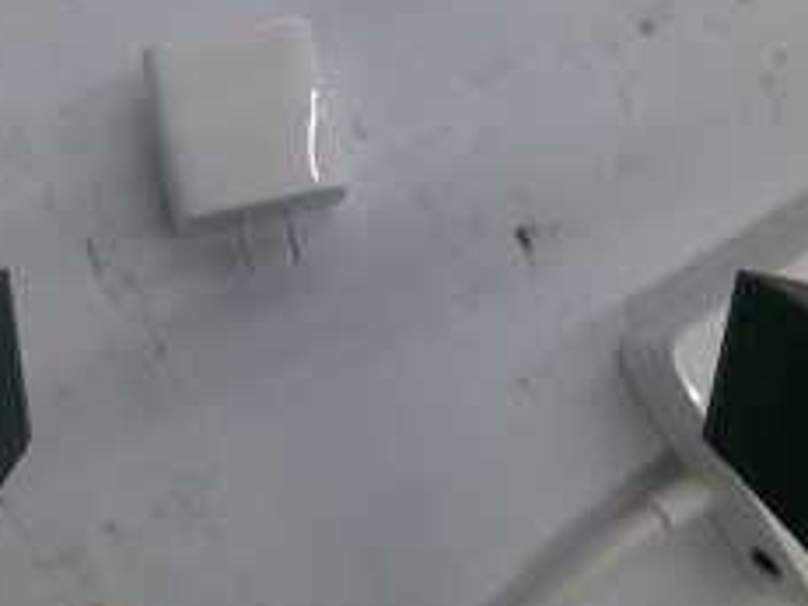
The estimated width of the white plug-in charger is 4.3 centimetres.
